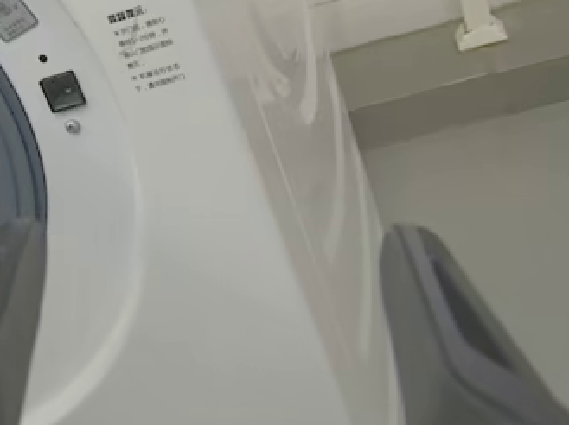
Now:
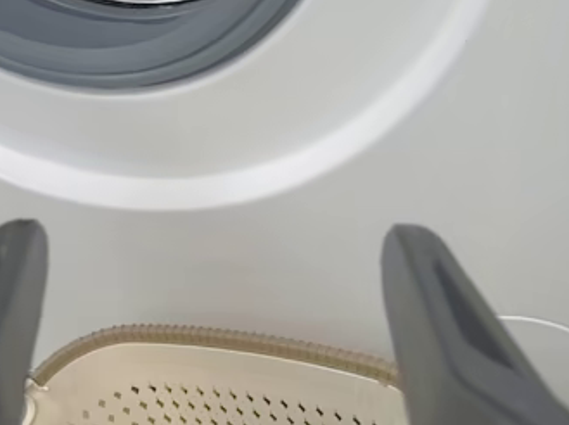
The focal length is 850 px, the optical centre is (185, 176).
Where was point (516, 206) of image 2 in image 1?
out of view
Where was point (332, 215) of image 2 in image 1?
out of view
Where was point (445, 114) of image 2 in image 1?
[136, 366]
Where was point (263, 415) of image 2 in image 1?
out of view
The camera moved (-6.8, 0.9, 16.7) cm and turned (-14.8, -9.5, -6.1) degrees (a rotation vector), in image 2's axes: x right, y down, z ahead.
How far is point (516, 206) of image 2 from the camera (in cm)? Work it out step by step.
Match in image 1: out of view, so can't triangulate
Estimated depth ≈ 43.2 cm
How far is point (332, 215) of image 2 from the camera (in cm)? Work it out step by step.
Match in image 1: out of view, so can't triangulate
Estimated depth ≈ 48.1 cm
